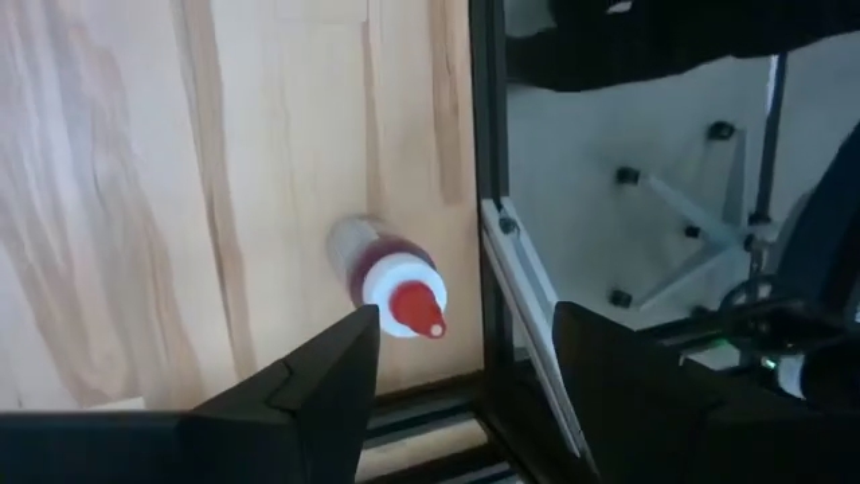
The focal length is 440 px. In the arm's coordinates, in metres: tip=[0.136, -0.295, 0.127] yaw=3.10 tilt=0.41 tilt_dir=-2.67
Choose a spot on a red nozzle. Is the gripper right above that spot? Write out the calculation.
Red nozzle: at (417, 311)
Spot straight below the gripper: (418, 284)
Error right in the image ≈ -0.003 m
Error up in the image ≈ -0.008 m
Image right, in the arm's axes = (cos(yaw), sin(yaw)) = (cos(3.10), sin(3.10)) = (-0.999, 0.042)
Image up, in the arm's axes = (-sin(yaw), cos(yaw)) = (-0.042, -0.999)
Move = error right × image right + error up × image up = -0.003 × (-0.999, 0.042) + (-0.008) × (-0.042, -0.999) = (0.003, 0.008) m
New position = tip + move = (0.136, -0.295) + (0.003, 0.008) = (0.139, -0.287) m
Length of the move = √(0.003² + 0.008²) = 0.009 m
Lined up (within 0.02 m)? 0.009 < 0.02, so yes
